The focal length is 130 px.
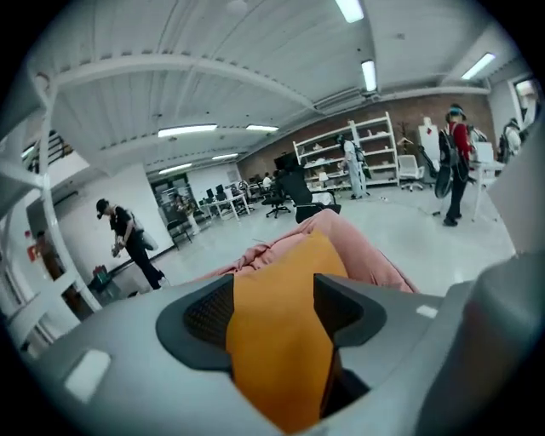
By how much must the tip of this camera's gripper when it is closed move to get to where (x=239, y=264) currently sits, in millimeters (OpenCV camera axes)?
(-99, 81, 210)

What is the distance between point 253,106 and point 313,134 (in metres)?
2.345

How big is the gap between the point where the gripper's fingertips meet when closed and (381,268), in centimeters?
36.9

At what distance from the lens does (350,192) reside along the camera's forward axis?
330.0cm

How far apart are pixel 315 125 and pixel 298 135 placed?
0.749 metres

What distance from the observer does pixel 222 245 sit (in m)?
2.562

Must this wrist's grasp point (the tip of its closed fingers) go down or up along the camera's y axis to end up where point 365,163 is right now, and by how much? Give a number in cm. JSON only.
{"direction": "up", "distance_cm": 121.7}

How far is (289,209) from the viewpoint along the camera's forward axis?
3487 millimetres

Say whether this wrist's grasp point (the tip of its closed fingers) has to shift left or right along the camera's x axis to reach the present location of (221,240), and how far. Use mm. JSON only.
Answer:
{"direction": "left", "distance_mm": 1231}

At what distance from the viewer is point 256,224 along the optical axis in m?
3.172

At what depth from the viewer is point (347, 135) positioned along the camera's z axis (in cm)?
316.4

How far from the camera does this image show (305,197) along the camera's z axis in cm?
163.6

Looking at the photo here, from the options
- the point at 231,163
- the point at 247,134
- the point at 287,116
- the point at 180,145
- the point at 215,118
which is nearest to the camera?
the point at 215,118

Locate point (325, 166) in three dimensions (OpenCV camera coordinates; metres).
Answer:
(1.688, -1.548, 3.923)

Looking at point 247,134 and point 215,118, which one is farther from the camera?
point 247,134

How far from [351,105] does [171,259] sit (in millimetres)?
6334

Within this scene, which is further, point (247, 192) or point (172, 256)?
point (247, 192)

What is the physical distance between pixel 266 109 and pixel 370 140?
10.004ft

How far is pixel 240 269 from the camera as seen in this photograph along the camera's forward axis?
30.8 cm

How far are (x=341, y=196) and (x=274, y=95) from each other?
3004mm

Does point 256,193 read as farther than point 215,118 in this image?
Yes

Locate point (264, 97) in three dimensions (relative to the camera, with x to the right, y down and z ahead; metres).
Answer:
(-0.223, -2.618, 2.308)

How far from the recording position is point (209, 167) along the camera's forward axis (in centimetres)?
488.1

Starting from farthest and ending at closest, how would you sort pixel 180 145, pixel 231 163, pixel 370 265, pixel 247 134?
1. pixel 231 163
2. pixel 247 134
3. pixel 180 145
4. pixel 370 265

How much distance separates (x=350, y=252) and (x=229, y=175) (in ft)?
18.876

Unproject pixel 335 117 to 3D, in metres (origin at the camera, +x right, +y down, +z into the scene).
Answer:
(1.960, -3.076, 3.294)

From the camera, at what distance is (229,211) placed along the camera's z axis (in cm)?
459.7
